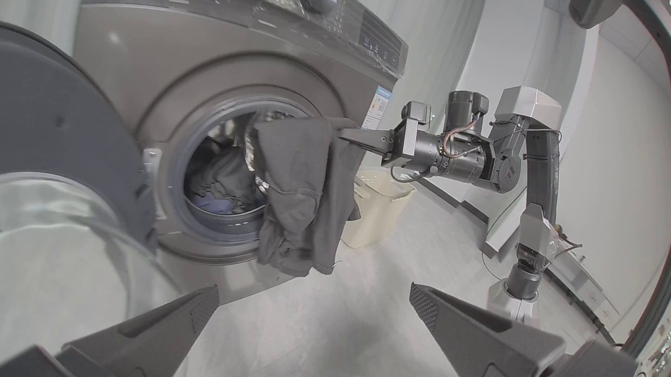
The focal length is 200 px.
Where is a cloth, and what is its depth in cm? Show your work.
Position in the image: (308, 167)
Opposite edges: (266, 197), (353, 196)
Span in the image = sqrt((353 - 266)**2 + (197 - 196)**2) = 87 px
Real span ~ 12.2 cm
Depth = focal length * real span / span in the image = 200 * 12.2 / 87 = 28.0 cm
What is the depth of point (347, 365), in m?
0.502
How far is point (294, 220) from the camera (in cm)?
28.6
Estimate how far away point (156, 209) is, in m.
0.287
